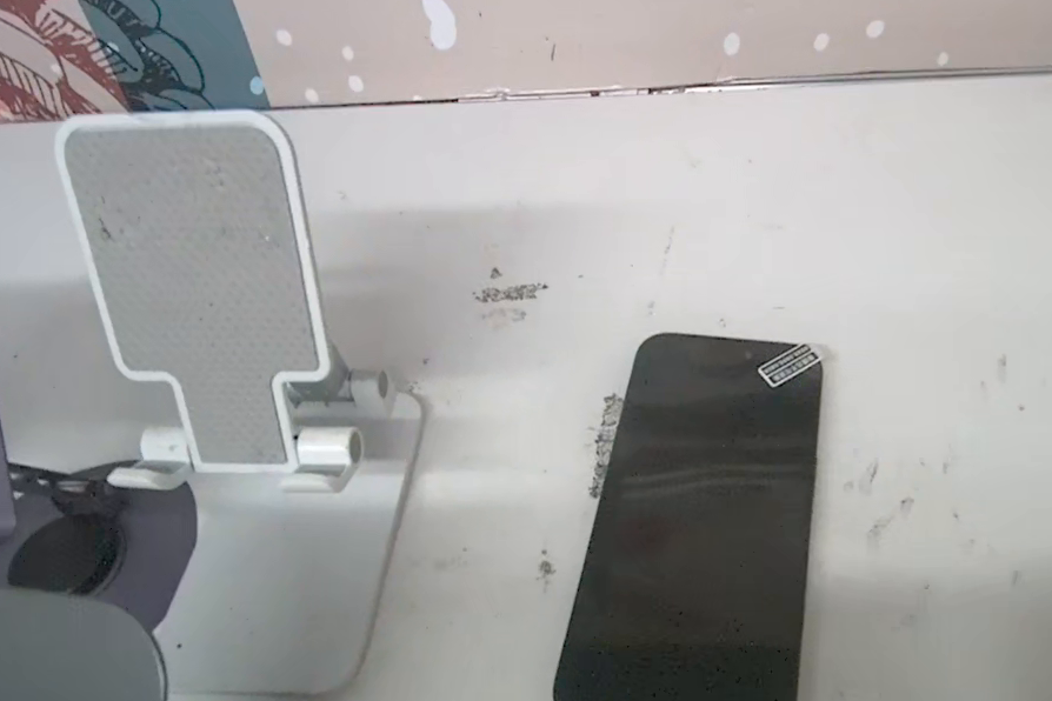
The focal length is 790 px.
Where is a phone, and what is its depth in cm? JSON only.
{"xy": [678, 666], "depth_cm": 23.8}
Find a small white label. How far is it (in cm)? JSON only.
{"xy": [796, 356], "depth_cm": 30.0}
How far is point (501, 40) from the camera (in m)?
0.449
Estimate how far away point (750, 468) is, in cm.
27.6
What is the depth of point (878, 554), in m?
0.262
